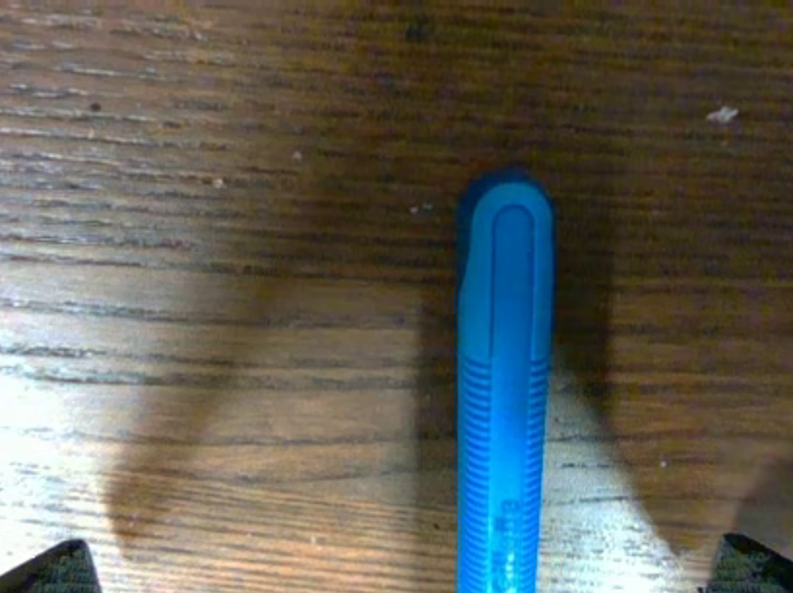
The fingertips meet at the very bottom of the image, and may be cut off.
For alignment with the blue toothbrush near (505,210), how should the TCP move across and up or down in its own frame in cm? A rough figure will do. Depth aside, aligning with the blue toothbrush needs a move of 1 cm right and 6 cm up.
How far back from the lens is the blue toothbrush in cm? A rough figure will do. In camera coordinates, the blue toothbrush has a depth of 7 cm.
